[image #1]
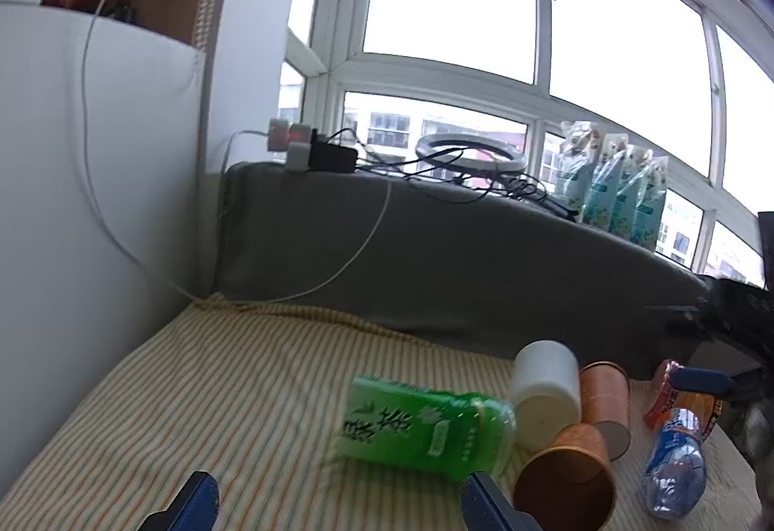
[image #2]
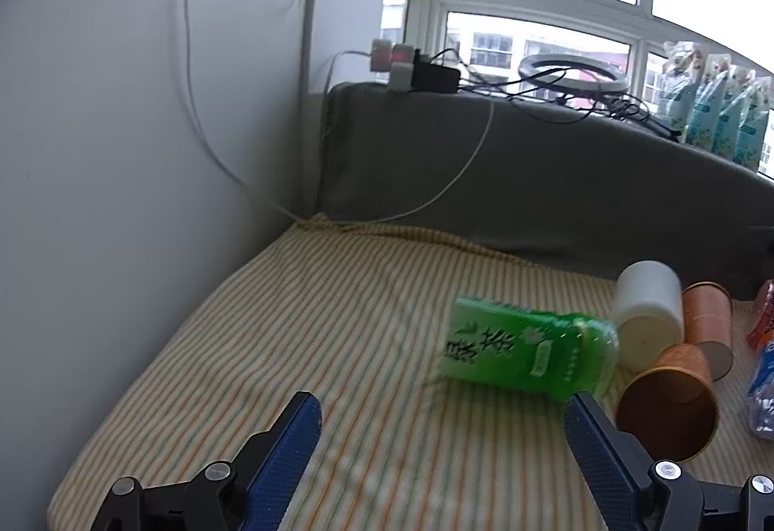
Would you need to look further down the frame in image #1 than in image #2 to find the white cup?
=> yes
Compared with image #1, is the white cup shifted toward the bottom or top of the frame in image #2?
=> top
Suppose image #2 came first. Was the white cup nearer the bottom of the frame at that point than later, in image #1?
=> no
